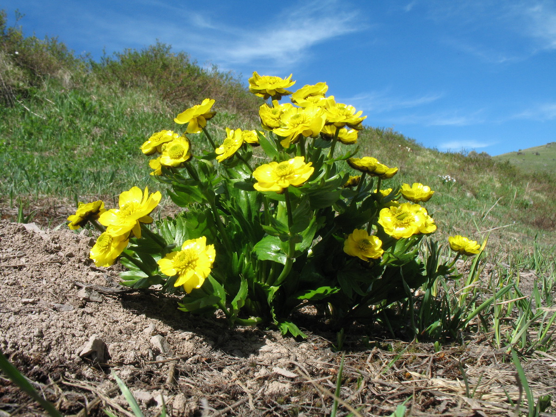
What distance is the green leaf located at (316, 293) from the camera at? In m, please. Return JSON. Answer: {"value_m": 0.313}
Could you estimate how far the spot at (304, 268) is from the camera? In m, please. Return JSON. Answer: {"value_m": 0.329}
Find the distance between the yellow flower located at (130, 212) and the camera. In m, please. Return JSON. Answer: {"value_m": 0.269}
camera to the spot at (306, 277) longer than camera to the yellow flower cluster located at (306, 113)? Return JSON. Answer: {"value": true}
